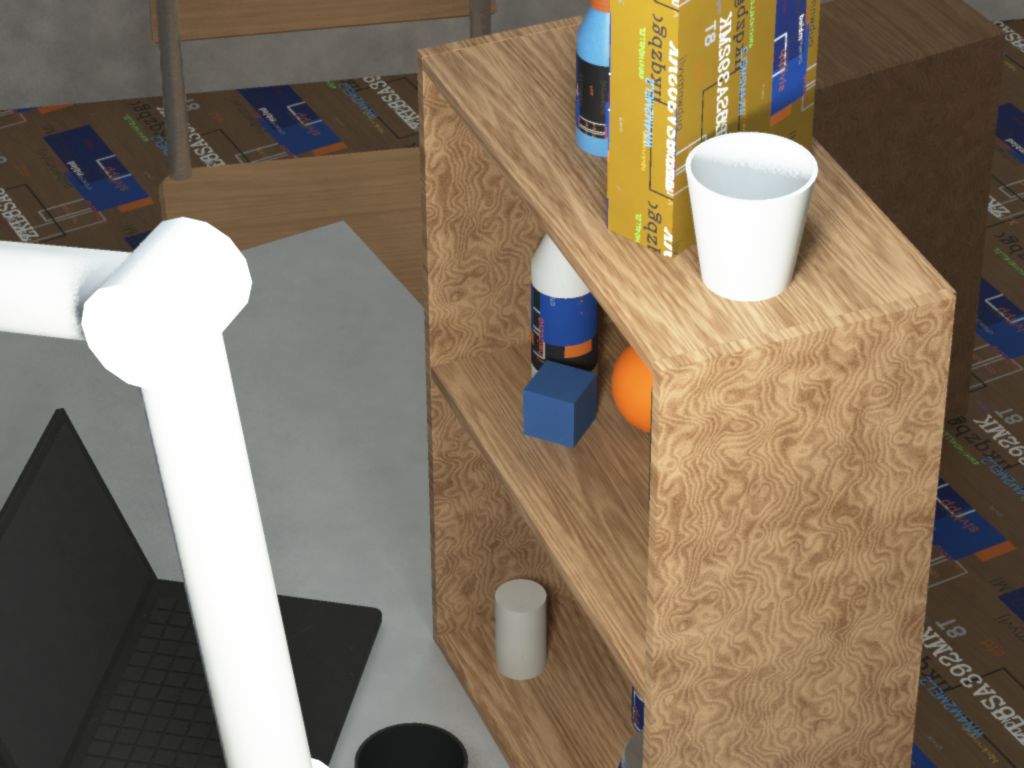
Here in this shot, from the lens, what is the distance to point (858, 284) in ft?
6.884

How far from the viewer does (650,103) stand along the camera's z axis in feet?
6.777

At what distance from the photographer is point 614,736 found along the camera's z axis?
258.8 cm

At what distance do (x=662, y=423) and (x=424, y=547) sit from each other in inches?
31.14

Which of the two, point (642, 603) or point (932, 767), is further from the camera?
point (932, 767)

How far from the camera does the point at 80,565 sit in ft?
8.655

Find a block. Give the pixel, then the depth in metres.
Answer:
[559, 403], 2.410 metres

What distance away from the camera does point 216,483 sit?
2.034 m

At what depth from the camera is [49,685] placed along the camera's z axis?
2557 mm

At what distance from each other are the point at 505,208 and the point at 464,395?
0.155 meters

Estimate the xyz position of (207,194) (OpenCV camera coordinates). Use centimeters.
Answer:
(-37.6, -23.4, 381.8)

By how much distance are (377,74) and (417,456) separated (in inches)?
82.79

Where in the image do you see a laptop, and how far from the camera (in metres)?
(129, 635), 2.693 metres

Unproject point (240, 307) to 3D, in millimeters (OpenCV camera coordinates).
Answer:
(-176, -50, 2008)

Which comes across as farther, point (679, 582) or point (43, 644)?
point (43, 644)

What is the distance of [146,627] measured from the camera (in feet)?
8.858

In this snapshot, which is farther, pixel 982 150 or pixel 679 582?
pixel 982 150

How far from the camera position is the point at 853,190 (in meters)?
2.193

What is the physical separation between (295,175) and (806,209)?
1862mm
